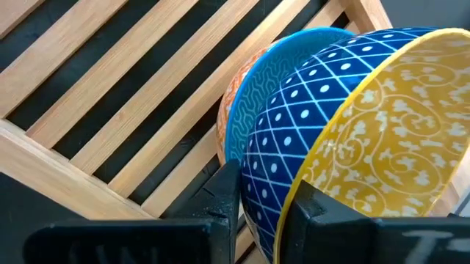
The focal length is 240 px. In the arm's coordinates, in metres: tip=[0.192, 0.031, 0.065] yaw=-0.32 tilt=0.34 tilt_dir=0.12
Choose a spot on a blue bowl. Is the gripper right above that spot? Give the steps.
Blue bowl: pixel (294, 139)
Spot straight below the gripper: (220, 136)
Gap right in the image ≈ -0.002 m
Gap up in the image ≈ 0.023 m
Image right, in the arm's axes = (cos(yaw), sin(yaw)) = (cos(-0.32), sin(-0.32)) = (0.949, -0.315)
Image up, in the arm's axes = (-sin(yaw), cos(yaw)) = (0.315, 0.949)
Move = gap right × image right + gap up × image up = -0.002 × (0.949, -0.315) + 0.023 × (0.315, 0.949) = (0.005, 0.022) m
Target = tip + move = (0.192, 0.031) + (0.005, 0.022) = (0.197, 0.053) m
Length of the move = √(0.005² + 0.022²) = 0.023 m
Lined up (within 0.02 m)? 0.023 ≥ 0.02, so no
